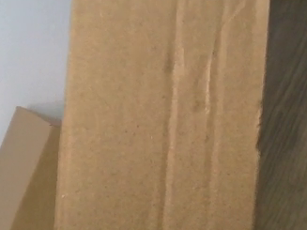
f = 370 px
Given the spot at (282, 123) and the spot at (101, 129), return the one closer to the camera.
A. the spot at (282, 123)
B. the spot at (101, 129)

B. the spot at (101, 129)

Can you tell how far the box seen at (161, 142) is from the camera?
A. 27 millimeters
B. 15 millimeters
C. 90 millimeters
D. 49 millimeters

C. 90 millimeters

Estimate the distance that separates the box seen at (161, 142) and the spot at (92, 6).
A. 19 millimeters
B. 37 millimeters
C. 5 millimeters
D. 10 millimeters

B. 37 millimeters

Give the depth of the spot at (287, 222) relative to the camera.
A. 330 millimeters
B. 467 millimeters
C. 234 millimeters

A. 330 millimeters

Need depth of the spot at (111, 53) from the camera.
A. 26 millimeters
B. 174 millimeters
C. 92 millimeters
D. 48 millimeters

C. 92 millimeters

Let me know the depth of the spot at (92, 6).
A. 93 millimeters
B. 49 millimeters

A. 93 millimeters

Say the depth of the spot at (106, 20).
A. 93 millimeters
B. 615 millimeters
C. 327 millimeters
D. 174 millimeters

A. 93 millimeters

